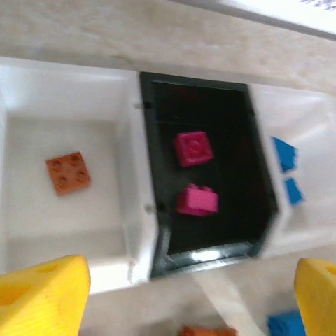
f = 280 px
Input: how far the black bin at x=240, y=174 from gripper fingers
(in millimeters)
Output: It's 212 mm.
